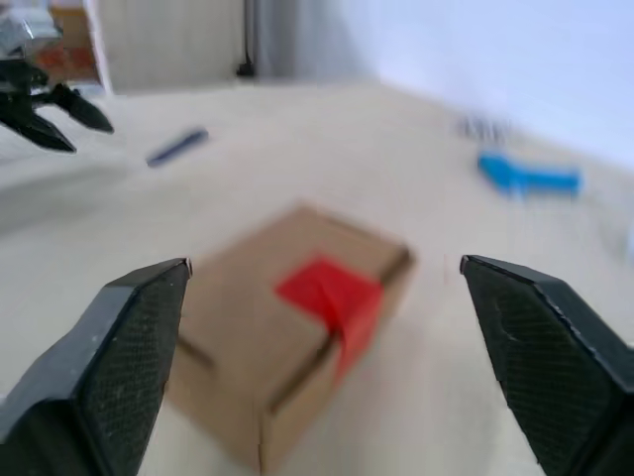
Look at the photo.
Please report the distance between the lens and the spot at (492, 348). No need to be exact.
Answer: 9 centimetres
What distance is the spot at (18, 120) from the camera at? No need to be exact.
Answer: 35 centimetres
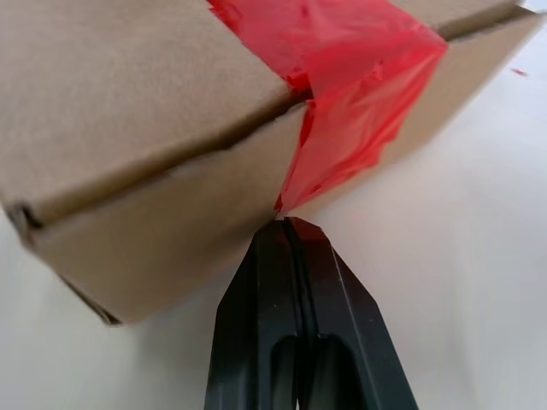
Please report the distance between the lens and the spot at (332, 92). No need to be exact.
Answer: 7 centimetres
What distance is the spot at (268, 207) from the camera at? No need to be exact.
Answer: 8 centimetres
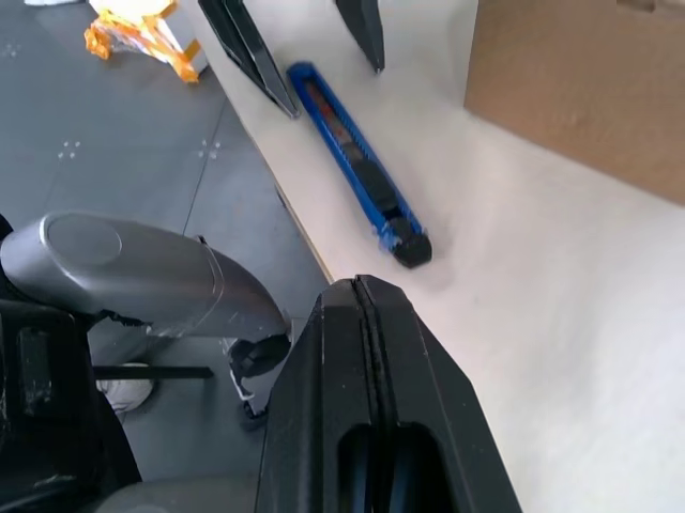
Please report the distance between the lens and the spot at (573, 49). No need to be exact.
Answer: 14 centimetres
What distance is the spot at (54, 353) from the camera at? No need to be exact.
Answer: 28 centimetres
